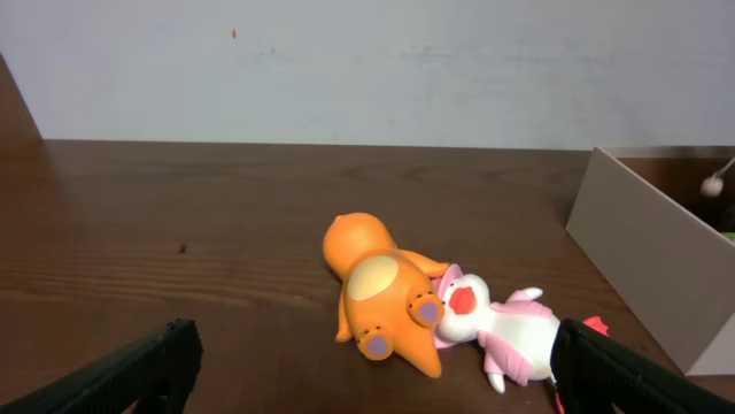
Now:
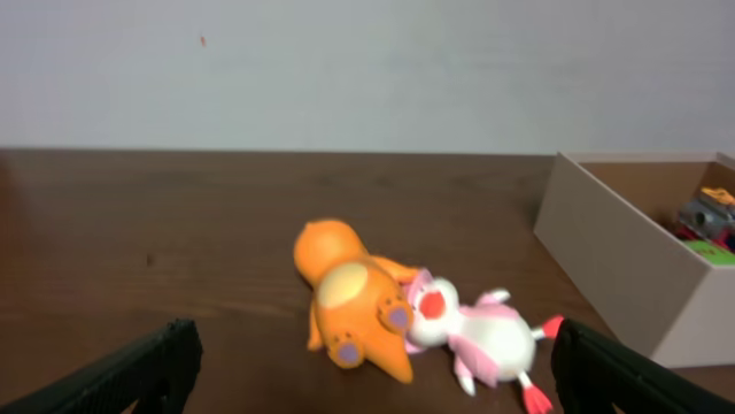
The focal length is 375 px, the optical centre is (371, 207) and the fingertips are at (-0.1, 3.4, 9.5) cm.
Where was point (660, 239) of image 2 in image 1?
[702, 235]
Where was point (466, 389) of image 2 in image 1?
[496, 386]
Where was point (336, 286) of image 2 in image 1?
[366, 279]
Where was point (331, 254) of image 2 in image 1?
[360, 247]
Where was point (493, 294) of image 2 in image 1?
[525, 292]
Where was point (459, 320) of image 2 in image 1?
[490, 316]
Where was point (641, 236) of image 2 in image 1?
[683, 232]
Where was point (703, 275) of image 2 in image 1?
out of view
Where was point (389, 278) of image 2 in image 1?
[419, 272]
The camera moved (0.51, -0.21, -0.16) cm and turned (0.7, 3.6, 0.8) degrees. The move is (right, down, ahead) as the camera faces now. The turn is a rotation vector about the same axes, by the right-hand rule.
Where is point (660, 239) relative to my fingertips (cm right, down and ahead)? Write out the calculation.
Same point in image 1: (702, 235)
Lens distortion: small
Corrected for the turn = (702, 235) rotated by (-0.7, -3.6, -0.8) degrees = (663, 234)
Shift in y = 234 - 239 = -5 px, too small to triangulate
Estimated depth ≈ 25.7 cm
Right of the camera ≈ 20.2 cm
Down from the camera ≈ 2.3 cm
From the fingertips = (right, down, depth) - fingertips = (20.2, 2.3, 25.7) - (-0.1, 3.4, 9.5) = (20.3, -1.1, 16.2) cm
Between the fingers? no
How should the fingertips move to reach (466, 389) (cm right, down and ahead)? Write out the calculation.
Same point in image 1: (496, 386)
Lens distortion: small
Corrected for the turn = (496, 386) rotated by (-0.7, -3.6, -0.8) degrees = (473, 387)
Shift in x = 473 - 466 = 7 px, too small to triangulate
Estimated depth ≈ 25.8 cm
Right of the camera ≈ 6.6 cm
Down from the camera ≈ 12.7 cm
From the fingertips = (right, down, depth) - fingertips = (6.6, 12.7, 25.8) - (-0.1, 3.4, 9.5) = (6.7, 9.3, 16.3) cm
Between the fingers? no
